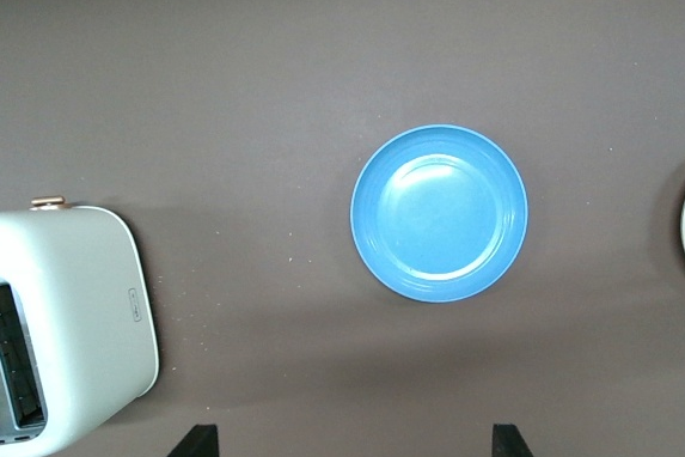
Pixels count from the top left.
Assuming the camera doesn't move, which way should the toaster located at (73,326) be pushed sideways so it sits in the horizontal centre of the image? right
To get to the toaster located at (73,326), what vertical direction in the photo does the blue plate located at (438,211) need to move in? down
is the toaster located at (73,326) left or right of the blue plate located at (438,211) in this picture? left
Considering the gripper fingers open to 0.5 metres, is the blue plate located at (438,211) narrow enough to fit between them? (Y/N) Y
